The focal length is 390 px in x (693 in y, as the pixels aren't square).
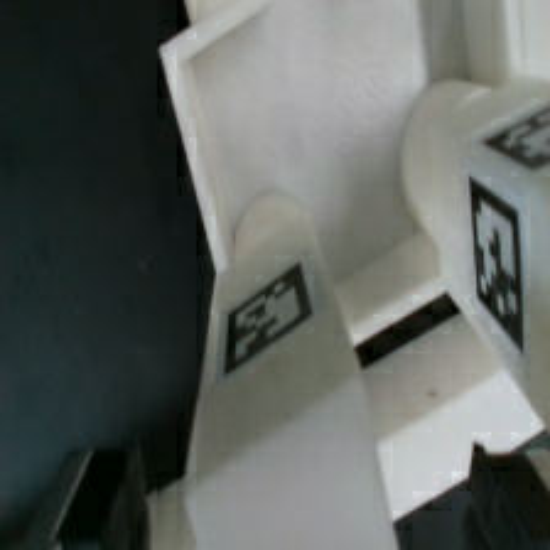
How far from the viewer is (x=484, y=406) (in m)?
0.138

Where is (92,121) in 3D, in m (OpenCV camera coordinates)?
(-0.066, -0.030, 0.138)

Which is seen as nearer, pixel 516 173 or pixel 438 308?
pixel 516 173

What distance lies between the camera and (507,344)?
0.094 metres

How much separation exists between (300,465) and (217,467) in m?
0.013

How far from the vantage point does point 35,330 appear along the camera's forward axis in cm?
15.1

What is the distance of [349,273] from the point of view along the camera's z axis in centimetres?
15.3

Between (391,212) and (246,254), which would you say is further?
(391,212)

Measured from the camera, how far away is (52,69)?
134 millimetres

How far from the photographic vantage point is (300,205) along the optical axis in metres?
0.146

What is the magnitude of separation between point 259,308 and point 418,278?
0.212ft

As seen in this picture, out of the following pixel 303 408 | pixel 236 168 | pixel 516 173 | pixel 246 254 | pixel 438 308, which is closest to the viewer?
pixel 303 408

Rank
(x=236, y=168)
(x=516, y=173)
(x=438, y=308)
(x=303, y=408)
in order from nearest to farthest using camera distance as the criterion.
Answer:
1. (x=303, y=408)
2. (x=516, y=173)
3. (x=236, y=168)
4. (x=438, y=308)

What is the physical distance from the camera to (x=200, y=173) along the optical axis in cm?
11.5

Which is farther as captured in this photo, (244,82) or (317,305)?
(244,82)

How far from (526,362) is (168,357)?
0.123 metres

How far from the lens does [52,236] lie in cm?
14.5

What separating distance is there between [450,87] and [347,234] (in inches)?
1.79

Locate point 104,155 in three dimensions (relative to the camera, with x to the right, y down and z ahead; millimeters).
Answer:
(-63, -23, 141)

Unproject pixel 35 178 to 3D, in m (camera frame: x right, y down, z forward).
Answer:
(-0.088, -0.019, 0.140)

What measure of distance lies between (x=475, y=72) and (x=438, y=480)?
8.4 cm

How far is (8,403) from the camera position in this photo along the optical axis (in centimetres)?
15.6

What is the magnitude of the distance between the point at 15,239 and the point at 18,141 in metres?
0.021
